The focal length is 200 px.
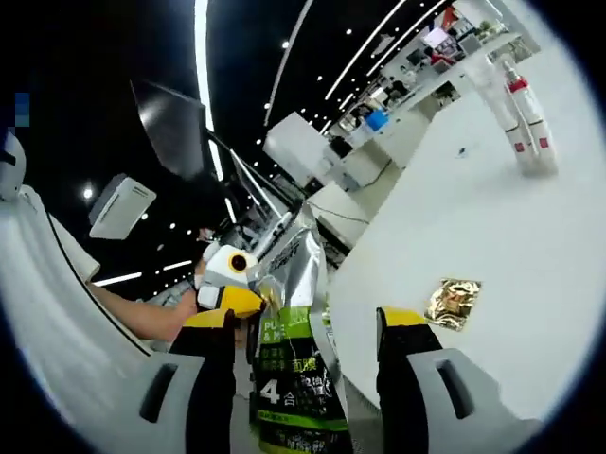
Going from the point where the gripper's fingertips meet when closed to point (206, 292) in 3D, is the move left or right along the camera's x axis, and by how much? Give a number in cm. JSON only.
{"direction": "left", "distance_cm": 10.9}

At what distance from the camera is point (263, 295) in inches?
5.35

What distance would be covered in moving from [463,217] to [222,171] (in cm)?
468.2

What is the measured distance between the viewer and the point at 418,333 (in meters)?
0.07

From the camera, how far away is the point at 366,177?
3.60 meters

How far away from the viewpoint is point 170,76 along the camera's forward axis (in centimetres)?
135.0

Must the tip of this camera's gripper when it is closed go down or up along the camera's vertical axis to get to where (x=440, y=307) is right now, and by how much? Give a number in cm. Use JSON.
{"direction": "down", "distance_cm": 4.5}

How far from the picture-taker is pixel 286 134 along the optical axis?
15.297ft

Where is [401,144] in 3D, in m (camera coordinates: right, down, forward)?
(1.403, -1.136, 2.482)

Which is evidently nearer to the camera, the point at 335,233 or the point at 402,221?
the point at 402,221

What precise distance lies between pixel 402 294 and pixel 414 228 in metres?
0.15

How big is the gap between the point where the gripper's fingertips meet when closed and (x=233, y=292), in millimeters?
71

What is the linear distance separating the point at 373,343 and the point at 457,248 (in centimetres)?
17.8

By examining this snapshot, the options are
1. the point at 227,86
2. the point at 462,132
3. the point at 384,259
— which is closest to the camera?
the point at 384,259

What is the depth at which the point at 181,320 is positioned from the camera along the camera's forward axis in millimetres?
218

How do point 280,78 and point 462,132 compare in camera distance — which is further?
point 280,78

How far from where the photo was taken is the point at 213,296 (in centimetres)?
17.0

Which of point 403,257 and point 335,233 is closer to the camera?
point 403,257

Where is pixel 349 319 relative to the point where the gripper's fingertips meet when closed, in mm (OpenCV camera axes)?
(67, 111, 183)

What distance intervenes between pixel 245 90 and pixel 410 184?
10.962 ft

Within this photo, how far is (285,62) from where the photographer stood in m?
2.57

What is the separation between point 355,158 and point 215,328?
149.88 inches

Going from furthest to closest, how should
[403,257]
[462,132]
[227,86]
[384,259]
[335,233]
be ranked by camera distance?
[227,86] > [335,233] > [462,132] > [384,259] > [403,257]

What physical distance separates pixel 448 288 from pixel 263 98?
415.3 centimetres

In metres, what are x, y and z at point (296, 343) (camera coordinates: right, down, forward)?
(-0.004, 0.065, 0.094)

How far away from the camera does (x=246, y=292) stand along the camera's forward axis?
0.14 meters

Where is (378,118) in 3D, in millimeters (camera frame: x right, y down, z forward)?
(1123, -1590, 2605)
